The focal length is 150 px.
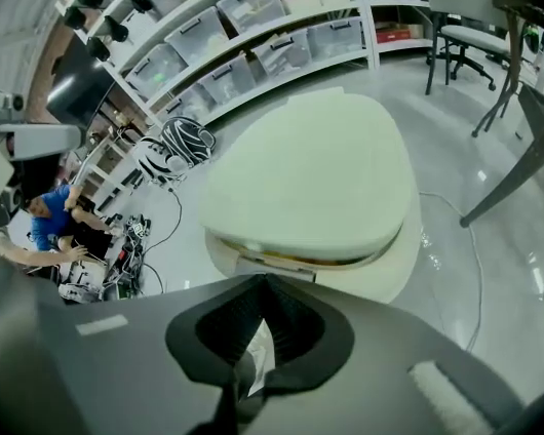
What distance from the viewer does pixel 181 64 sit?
2.445 ft

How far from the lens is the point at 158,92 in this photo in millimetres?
838

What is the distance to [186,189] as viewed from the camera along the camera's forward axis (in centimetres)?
103.9

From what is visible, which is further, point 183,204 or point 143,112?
point 143,112

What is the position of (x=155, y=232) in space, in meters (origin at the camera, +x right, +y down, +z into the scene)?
(-0.845, 0.128, 0.969)

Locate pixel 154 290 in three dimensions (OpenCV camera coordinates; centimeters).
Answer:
(-67.9, 45.0, 74.3)

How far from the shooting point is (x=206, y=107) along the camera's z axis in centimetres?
108.4

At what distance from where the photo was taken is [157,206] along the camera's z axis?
1120 millimetres

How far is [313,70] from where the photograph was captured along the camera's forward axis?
2.875 ft

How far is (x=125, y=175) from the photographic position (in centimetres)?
209.2

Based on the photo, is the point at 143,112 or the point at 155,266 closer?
the point at 155,266

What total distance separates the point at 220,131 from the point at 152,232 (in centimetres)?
103.7

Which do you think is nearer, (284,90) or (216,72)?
(216,72)

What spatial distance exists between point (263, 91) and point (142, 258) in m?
1.570

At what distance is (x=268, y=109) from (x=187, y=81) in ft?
2.403

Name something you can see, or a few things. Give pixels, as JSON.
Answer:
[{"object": "bin", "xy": [316, 179]}]

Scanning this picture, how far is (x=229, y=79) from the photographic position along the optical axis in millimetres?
882

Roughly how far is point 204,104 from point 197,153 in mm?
501
